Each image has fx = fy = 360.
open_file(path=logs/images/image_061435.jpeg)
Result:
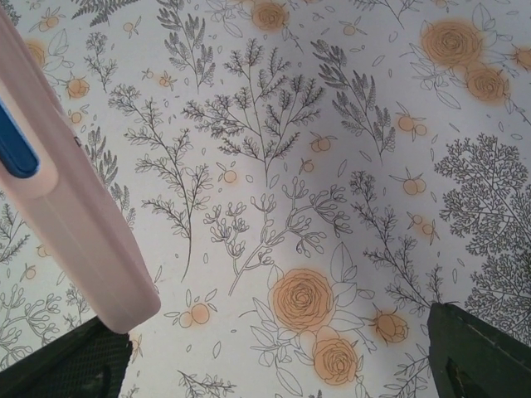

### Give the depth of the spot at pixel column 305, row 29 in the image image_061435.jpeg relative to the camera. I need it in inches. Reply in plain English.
About 11.0 inches from the camera.

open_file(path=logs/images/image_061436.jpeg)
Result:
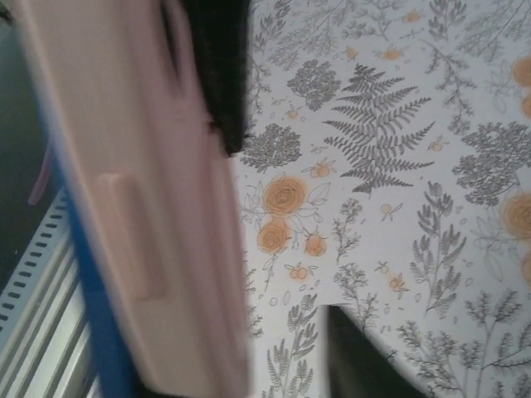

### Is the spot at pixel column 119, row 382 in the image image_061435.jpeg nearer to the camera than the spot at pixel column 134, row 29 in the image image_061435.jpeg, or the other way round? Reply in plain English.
That would be the spot at pixel column 119, row 382 in the image image_061435.jpeg.

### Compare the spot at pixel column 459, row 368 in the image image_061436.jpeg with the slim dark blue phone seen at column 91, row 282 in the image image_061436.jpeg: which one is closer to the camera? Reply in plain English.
It looks like the slim dark blue phone seen at column 91, row 282 in the image image_061436.jpeg is nearer.

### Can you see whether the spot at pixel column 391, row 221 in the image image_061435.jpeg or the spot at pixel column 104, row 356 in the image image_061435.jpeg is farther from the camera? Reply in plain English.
I think the spot at pixel column 391, row 221 in the image image_061435.jpeg.

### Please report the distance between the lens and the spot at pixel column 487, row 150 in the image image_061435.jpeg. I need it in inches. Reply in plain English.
Close to 9.5 inches.

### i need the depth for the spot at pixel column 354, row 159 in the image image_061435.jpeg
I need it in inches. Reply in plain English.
The camera is 9.7 inches from the spot at pixel column 354, row 159 in the image image_061435.jpeg.

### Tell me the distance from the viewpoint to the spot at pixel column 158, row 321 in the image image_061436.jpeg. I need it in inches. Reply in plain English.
Approximately 2.0 inches.

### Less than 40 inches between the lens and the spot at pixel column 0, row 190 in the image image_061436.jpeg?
Yes

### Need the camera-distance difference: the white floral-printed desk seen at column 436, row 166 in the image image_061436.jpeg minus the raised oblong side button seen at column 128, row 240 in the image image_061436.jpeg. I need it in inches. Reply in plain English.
Estimated 9.8 inches.

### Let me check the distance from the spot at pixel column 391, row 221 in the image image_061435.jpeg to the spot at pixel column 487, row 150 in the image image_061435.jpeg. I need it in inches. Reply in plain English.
Around 3.4 inches.

